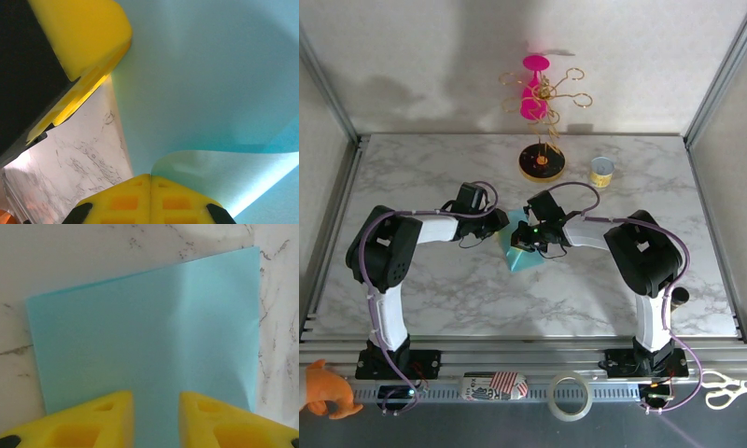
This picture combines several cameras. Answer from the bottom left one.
How far would the fingers have to move in a straight line to touch the sheet near <154, 315>?
(a) 29 millimeters
(b) 59 millimeters
(a) 29 millimeters
